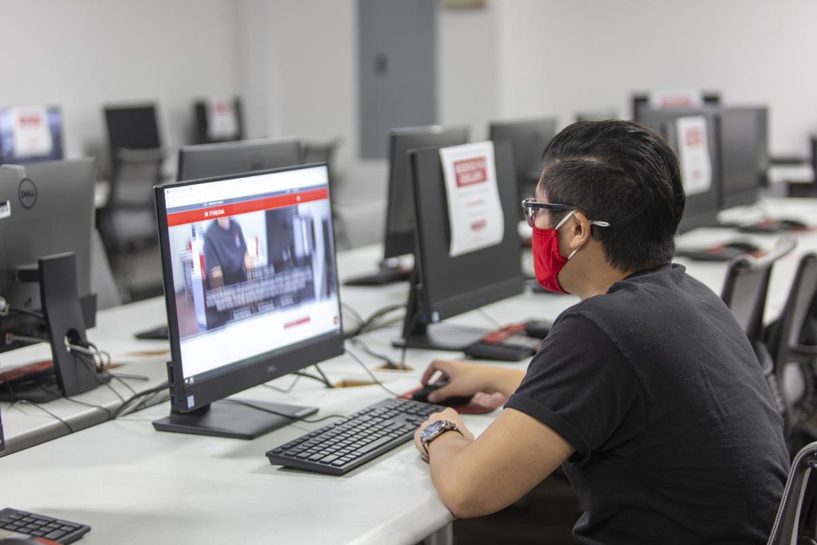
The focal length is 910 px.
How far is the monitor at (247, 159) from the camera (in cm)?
248.6
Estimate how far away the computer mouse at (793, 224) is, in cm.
414.8
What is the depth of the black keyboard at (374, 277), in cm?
317.8
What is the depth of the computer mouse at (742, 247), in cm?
367.4
